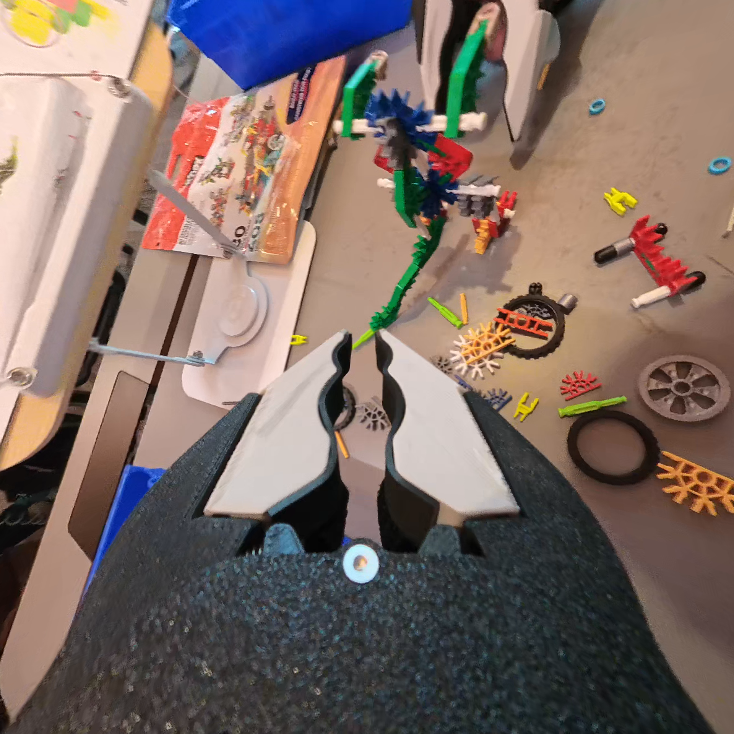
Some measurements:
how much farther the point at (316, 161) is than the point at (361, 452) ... 2.9 inches
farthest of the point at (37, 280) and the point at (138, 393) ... the point at (138, 393)
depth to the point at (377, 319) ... 10.3 inches
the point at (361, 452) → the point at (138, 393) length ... 14.7 inches
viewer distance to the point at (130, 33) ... 8.2 inches
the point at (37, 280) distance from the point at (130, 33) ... 7.0 inches
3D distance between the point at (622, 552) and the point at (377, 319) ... 8.7 inches
